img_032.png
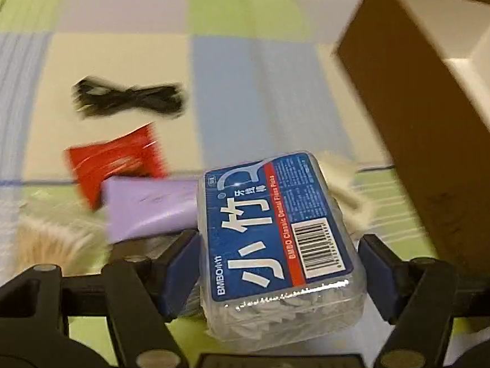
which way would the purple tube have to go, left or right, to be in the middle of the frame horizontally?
right
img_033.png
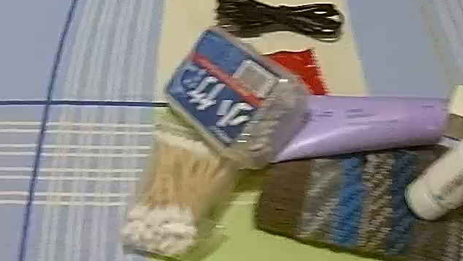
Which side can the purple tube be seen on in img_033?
right
